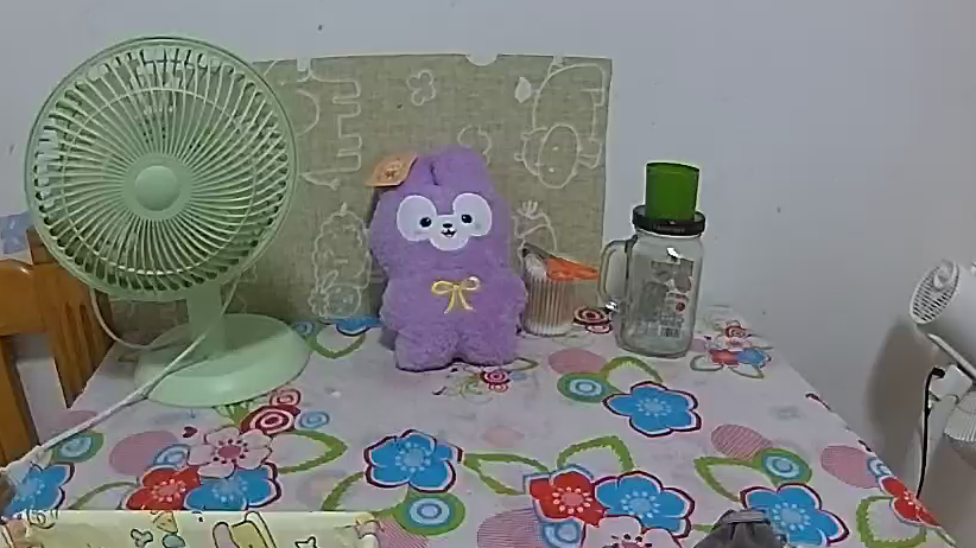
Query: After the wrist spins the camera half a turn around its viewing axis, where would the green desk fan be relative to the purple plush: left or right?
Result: right
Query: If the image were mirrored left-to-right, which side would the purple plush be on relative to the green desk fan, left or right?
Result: left
